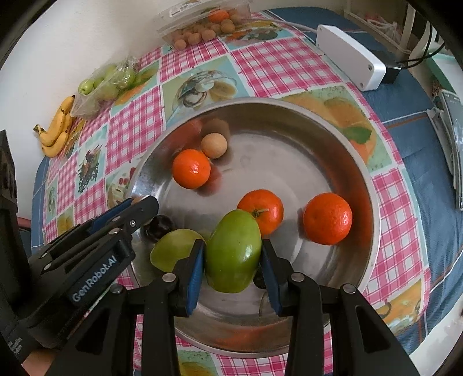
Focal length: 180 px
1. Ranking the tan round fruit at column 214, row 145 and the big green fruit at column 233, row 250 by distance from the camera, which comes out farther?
The tan round fruit
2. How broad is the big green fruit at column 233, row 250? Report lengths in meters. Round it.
0.03 meters
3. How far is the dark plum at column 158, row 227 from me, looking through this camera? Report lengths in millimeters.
160 millimeters
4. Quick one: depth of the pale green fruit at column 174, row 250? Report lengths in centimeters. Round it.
14 centimeters
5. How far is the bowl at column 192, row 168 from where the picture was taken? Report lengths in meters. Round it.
0.15 meters
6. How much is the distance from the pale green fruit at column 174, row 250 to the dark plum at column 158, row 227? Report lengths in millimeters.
36 millimeters
